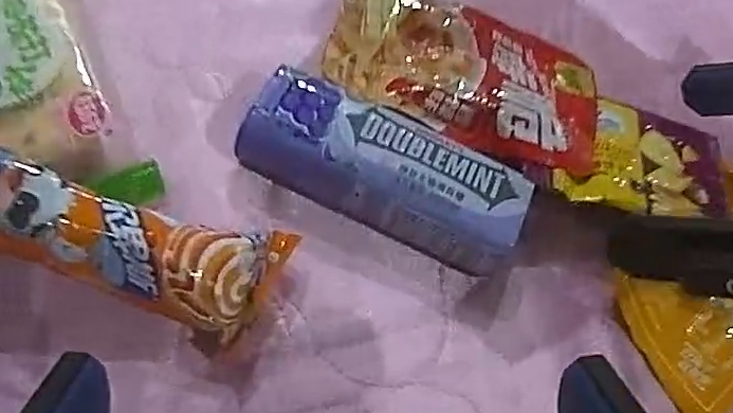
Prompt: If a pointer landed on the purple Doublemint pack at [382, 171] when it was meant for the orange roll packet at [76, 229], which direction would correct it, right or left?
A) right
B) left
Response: B) left

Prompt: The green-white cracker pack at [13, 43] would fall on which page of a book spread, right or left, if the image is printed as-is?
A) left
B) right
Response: A) left

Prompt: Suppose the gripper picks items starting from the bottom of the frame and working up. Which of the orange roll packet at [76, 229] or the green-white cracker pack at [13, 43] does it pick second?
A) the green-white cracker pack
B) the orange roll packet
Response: A) the green-white cracker pack

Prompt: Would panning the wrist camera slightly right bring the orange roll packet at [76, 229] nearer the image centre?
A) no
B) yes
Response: A) no

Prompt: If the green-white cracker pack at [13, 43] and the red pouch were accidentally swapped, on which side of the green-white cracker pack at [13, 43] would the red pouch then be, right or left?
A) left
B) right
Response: A) left

